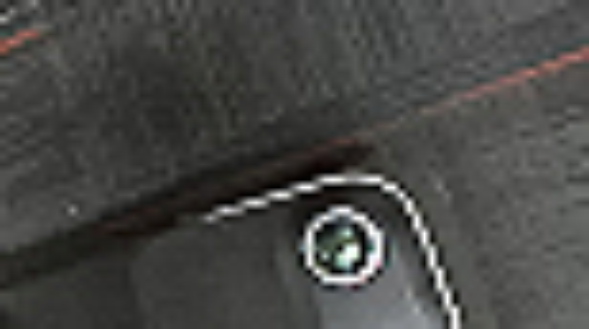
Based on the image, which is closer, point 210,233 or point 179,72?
point 210,233

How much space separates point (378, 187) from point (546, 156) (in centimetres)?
31.1

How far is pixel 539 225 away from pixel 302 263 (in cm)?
33.4

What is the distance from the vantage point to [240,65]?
84.2cm

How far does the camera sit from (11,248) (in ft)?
2.890

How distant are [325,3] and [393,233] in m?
0.405

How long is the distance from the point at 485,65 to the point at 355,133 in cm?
14.9

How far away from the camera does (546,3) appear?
78.0cm

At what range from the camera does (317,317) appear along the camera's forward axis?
0.506m

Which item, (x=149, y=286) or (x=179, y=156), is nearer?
(x=149, y=286)

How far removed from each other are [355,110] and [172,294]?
0.357 metres

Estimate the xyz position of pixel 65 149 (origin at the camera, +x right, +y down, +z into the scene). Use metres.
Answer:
(-0.311, -0.023, 0.878)

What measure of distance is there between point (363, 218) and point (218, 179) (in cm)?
36.5

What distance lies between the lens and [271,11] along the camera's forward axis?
2.759 feet

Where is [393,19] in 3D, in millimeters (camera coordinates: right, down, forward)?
(106, -162, 811)

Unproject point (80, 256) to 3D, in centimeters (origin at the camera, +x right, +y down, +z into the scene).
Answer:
(-28.5, 12.2, 85.8)

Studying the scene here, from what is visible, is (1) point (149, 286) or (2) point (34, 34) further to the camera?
(2) point (34, 34)

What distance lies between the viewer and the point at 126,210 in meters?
0.852

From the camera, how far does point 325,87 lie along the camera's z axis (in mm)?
818

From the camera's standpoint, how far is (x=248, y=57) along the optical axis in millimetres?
841

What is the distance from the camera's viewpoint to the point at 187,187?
838 mm
